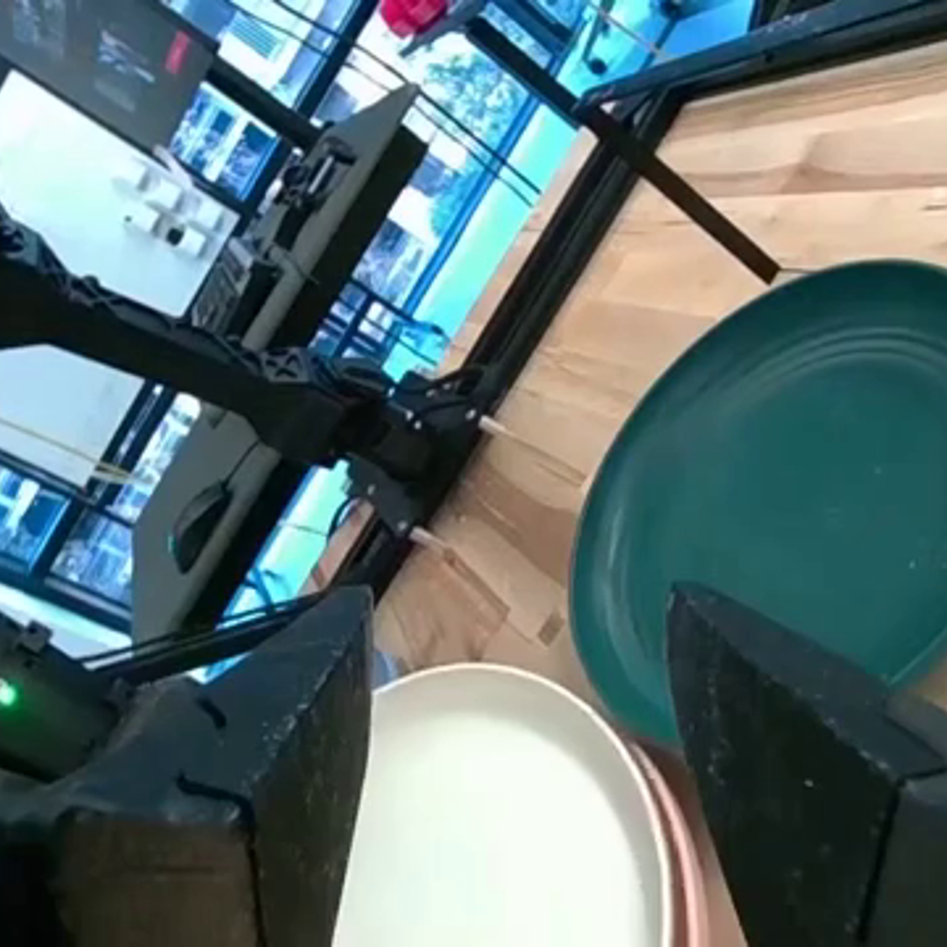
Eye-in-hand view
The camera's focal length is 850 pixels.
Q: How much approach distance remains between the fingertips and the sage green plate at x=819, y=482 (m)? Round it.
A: approximately 0.21 meters
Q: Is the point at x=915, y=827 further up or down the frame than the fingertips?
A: down
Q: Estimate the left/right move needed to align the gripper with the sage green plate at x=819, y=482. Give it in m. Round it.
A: 0.14 meters right
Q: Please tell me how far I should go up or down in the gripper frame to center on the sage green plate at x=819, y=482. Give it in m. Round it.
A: 0.06 meters down
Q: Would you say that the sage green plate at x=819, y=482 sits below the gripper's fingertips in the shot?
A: no
